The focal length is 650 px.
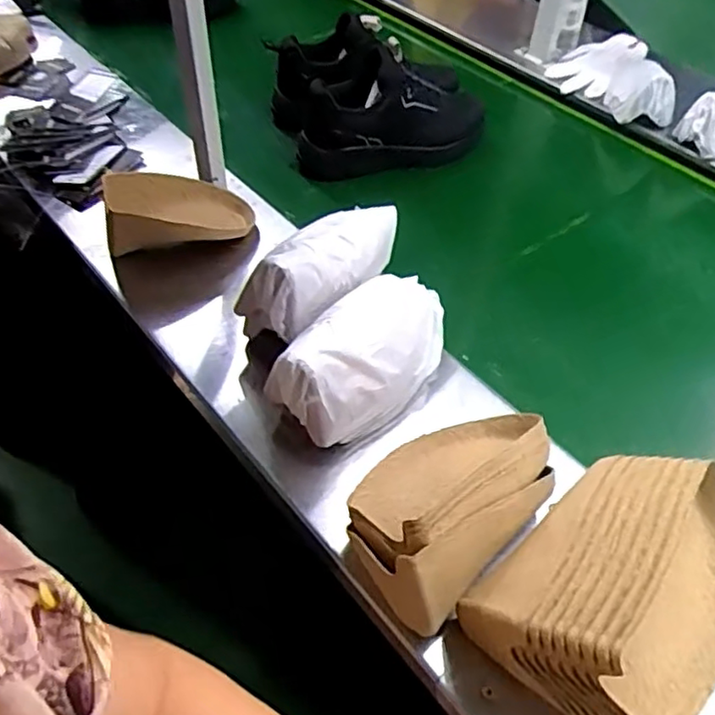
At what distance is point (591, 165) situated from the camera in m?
1.04

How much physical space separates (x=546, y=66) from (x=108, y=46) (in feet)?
2.66

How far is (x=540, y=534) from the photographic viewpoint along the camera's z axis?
0.48m

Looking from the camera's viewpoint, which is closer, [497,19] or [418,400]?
[418,400]

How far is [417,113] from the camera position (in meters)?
0.91

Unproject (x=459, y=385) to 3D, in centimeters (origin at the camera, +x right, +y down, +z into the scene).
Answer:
(10.4, 2.9, 66.0)

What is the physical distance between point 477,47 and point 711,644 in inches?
42.52

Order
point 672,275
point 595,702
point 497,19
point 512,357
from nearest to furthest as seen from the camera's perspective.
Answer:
1. point 595,702
2. point 512,357
3. point 672,275
4. point 497,19

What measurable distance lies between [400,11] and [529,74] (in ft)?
1.25

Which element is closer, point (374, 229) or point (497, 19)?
point (374, 229)

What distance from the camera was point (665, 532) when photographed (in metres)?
0.42

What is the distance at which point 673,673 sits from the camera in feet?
1.44

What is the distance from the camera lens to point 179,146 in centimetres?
94.0

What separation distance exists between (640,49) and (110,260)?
3.125 feet

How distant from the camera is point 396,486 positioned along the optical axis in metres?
0.55

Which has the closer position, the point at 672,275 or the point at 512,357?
the point at 512,357

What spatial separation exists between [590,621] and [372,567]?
165 mm

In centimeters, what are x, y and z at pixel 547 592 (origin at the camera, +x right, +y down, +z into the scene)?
(12.6, 15.6, 42.9)

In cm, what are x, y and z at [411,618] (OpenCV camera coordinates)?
(4.0, 19.6, 48.5)

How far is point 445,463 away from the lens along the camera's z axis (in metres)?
0.58

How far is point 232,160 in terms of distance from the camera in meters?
0.94

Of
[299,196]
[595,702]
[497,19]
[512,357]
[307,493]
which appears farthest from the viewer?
[497,19]

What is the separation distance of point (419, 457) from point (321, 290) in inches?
6.99
